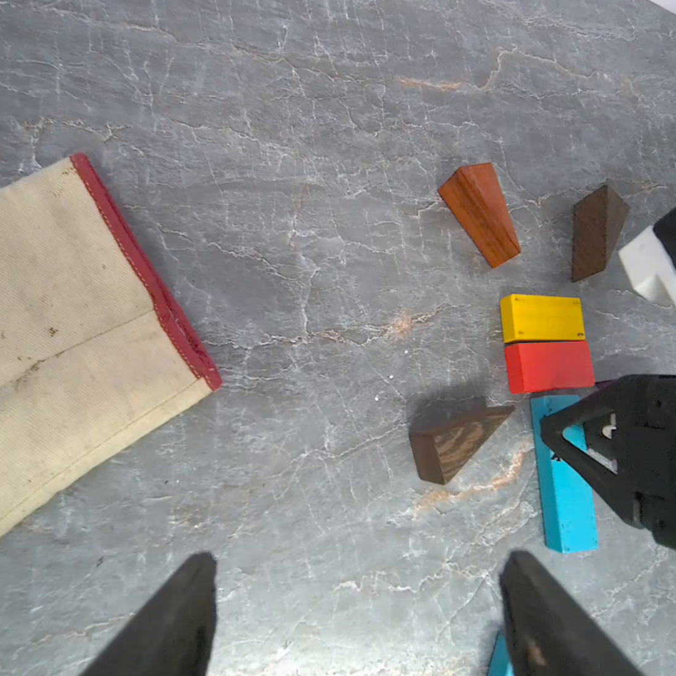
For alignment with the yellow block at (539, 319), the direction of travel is right.
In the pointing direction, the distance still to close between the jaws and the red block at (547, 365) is 177 mm.
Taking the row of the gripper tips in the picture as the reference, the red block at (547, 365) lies above it.
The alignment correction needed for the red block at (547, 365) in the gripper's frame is 130 mm to the right and 52 mm down.
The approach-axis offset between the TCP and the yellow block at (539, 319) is 195 mm.
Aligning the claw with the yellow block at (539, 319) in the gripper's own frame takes 127 mm to the right and 29 mm down.
